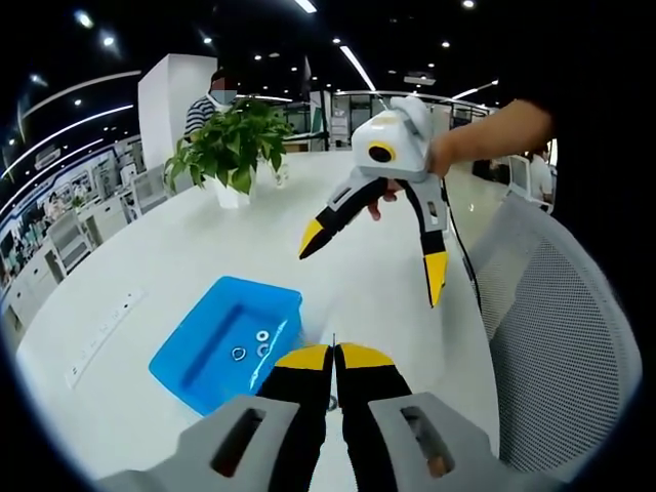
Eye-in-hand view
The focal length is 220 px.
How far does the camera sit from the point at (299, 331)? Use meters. It's about 0.251 m away.
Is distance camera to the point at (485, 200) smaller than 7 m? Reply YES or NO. YES
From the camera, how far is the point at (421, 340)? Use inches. That's 9.0 in.
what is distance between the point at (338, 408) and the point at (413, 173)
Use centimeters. Just about 24.3 cm.
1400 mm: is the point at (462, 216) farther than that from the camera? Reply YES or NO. YES
